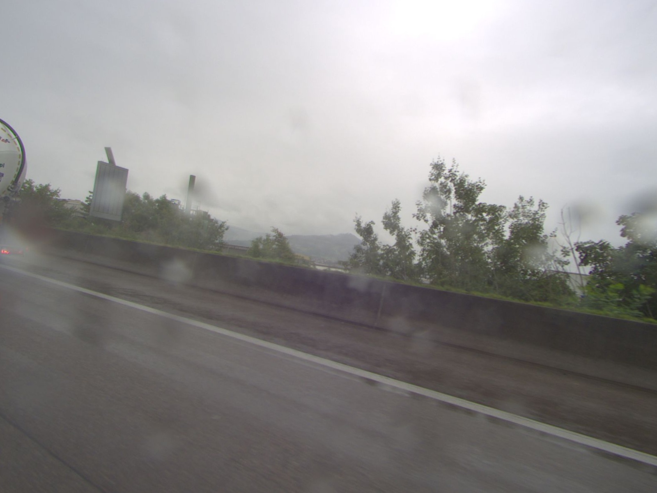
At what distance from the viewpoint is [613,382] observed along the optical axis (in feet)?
23.2

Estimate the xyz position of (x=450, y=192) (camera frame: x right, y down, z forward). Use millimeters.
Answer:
(4966, -2120, 16362)

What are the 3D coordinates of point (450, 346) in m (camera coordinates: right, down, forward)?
(2.61, 2.06, 8.51)

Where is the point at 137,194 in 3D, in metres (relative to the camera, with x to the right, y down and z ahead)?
(-15.39, -3.98, 33.28)

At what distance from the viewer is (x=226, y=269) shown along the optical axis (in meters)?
12.9

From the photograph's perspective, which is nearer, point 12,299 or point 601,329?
point 601,329

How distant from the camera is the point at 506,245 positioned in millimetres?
16745

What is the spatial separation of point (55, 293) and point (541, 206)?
16459 millimetres

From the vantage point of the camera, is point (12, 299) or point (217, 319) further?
point (12, 299)

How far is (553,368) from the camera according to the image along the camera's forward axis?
755 cm

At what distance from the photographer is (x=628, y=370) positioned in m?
7.07

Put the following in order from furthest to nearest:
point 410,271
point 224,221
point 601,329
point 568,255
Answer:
point 224,221, point 410,271, point 568,255, point 601,329

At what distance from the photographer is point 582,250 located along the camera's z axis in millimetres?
16641

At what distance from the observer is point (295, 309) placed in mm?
10957

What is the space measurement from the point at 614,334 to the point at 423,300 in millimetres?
3705

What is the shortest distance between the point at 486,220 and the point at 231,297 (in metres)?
12.5

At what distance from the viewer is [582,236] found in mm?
14563

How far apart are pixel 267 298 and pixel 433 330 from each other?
4.83 metres

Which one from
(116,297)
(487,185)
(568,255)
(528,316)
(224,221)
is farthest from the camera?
(224,221)

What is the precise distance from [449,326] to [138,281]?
9.38 m

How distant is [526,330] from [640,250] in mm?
10206

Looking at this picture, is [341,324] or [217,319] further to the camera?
[341,324]

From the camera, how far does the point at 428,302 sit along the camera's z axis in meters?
9.28
